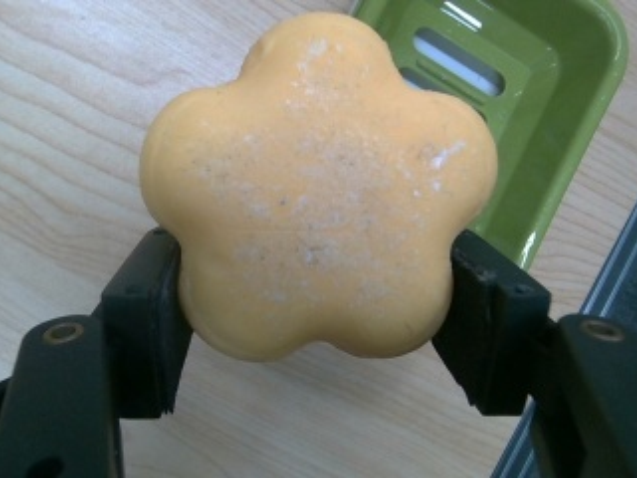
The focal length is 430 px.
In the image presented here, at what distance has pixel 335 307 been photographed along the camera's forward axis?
0.076 meters

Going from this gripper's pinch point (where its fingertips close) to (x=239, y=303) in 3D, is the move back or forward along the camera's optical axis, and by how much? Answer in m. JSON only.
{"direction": "back", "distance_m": 0.038}

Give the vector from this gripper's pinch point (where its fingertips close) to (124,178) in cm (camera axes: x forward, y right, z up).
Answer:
(4.1, -7.1, 2.9)

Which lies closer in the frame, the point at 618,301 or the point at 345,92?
the point at 345,92

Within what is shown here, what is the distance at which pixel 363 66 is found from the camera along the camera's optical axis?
0.072 m

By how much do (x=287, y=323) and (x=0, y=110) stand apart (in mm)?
141

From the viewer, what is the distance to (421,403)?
187mm

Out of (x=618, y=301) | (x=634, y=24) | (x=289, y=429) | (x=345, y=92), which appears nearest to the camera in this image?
(x=345, y=92)

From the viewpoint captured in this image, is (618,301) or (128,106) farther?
(618,301)

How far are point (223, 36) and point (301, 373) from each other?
134 mm

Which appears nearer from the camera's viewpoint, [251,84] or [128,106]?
[251,84]

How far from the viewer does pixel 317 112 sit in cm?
7.0

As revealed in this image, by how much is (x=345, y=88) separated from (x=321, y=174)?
0.047ft

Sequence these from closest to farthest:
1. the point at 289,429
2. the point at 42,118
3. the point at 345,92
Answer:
the point at 345,92, the point at 42,118, the point at 289,429

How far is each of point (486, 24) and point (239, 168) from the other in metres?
0.144

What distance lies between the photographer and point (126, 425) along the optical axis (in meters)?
0.161

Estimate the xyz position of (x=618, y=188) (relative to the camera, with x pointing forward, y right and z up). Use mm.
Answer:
(203, 133, 23)

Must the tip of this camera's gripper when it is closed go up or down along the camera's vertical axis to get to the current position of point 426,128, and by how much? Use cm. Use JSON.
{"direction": "up", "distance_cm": 2.5}

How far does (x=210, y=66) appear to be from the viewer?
0.519ft

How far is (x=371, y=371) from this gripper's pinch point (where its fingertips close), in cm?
8.7

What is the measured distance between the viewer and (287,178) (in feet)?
0.231

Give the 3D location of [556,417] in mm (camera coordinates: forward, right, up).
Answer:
(70, 36, -27)

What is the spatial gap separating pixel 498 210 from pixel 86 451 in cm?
15.4

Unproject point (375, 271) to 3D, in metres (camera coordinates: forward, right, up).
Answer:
(0.075, 0.010, -0.006)

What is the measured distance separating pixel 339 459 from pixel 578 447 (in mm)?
134

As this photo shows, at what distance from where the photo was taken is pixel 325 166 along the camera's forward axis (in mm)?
71

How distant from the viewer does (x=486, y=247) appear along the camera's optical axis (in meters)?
0.087
